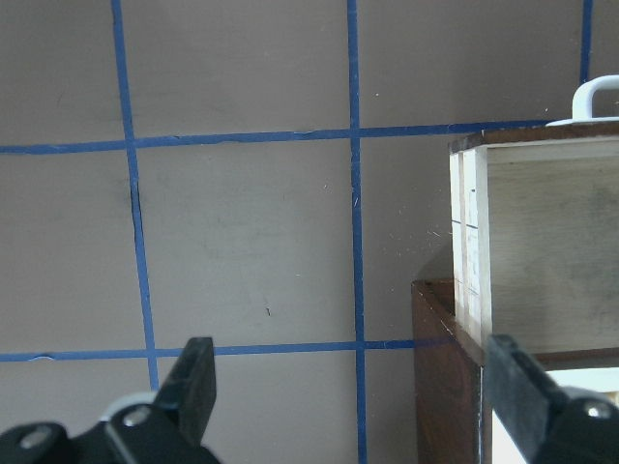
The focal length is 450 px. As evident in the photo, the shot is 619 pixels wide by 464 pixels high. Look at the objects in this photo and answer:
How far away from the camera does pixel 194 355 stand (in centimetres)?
13.0

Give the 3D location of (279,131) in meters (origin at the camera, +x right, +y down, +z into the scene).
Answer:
(-0.040, -0.105, 0.478)

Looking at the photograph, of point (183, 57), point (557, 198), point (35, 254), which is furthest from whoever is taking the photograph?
point (35, 254)

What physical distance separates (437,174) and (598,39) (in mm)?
212

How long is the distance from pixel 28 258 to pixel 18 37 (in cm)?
23.4

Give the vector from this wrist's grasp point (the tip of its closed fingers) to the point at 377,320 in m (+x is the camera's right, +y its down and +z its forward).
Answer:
(0.057, 0.062, 0.350)

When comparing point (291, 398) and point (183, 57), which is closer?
point (183, 57)

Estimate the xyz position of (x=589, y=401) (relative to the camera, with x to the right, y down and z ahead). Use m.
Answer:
(0.059, 0.037, 0.097)

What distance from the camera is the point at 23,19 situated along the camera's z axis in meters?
0.462

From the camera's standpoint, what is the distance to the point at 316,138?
479 mm

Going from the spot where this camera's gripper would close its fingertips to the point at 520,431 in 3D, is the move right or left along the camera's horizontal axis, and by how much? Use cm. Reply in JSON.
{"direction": "right", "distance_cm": 4.1}

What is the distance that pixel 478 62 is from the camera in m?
0.467

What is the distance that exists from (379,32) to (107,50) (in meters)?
0.281

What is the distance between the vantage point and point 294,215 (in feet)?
1.614

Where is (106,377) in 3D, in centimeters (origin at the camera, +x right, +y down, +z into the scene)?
(-24.3, 16.9, 52.1)

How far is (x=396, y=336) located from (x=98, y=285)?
0.339 meters

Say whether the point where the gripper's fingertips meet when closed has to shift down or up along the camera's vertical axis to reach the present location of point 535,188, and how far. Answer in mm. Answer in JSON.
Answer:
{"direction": "up", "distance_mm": 72}

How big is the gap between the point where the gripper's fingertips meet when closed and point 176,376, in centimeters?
6.3

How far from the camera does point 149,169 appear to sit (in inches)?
19.08

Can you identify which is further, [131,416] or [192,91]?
[192,91]

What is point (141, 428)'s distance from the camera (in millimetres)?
94

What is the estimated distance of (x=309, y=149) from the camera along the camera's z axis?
48.1 centimetres

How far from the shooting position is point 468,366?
12.42 inches

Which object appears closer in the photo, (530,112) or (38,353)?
(530,112)

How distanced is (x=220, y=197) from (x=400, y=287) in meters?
0.222

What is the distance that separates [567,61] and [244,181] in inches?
14.15

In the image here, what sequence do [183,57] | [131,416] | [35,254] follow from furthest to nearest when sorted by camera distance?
[35,254] → [183,57] → [131,416]
